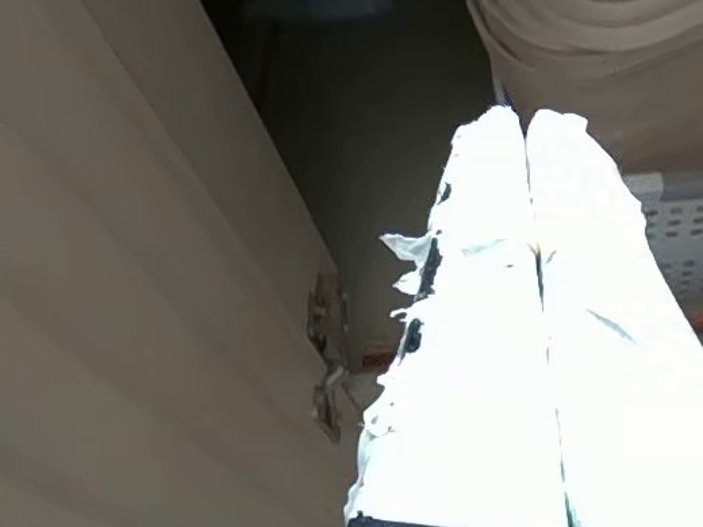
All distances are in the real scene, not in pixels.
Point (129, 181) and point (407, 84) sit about 51 cm from each other.
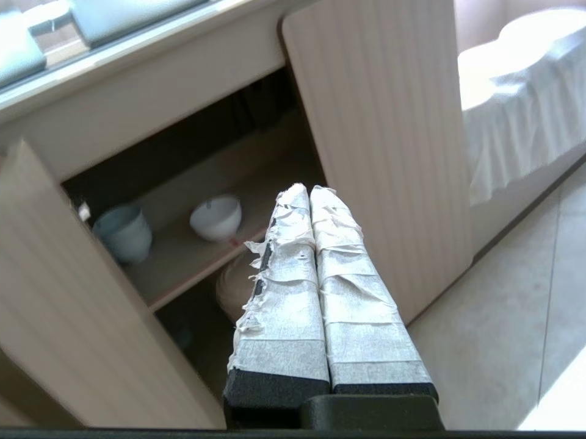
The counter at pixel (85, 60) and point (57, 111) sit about 8 cm from each other.
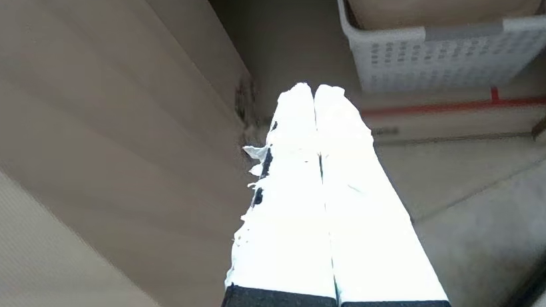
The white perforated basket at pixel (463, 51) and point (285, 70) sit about 28 cm from each other.
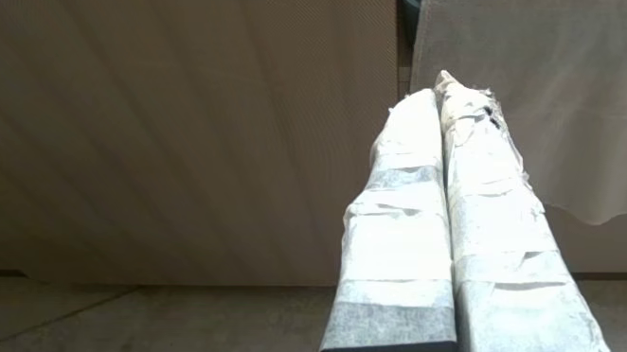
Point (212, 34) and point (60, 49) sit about 9 cm from each other.
